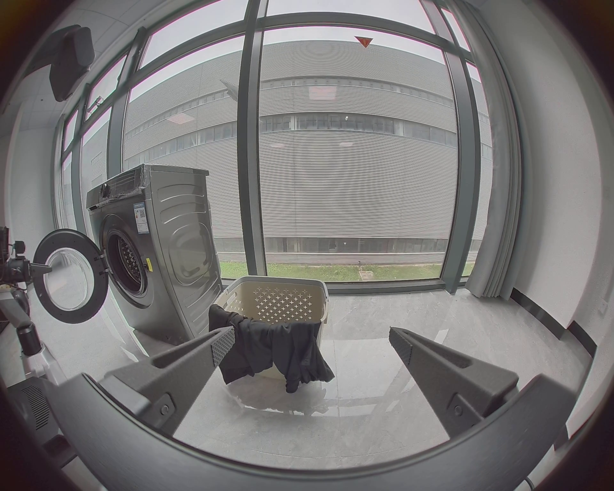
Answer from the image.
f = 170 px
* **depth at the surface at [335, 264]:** 1162 mm
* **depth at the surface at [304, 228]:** 1089 mm
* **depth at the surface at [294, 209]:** 1054 mm
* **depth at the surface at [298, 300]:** 695 mm
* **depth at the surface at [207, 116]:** 856 mm
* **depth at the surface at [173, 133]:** 890 mm
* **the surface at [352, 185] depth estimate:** 987 mm
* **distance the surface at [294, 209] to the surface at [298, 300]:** 592 mm
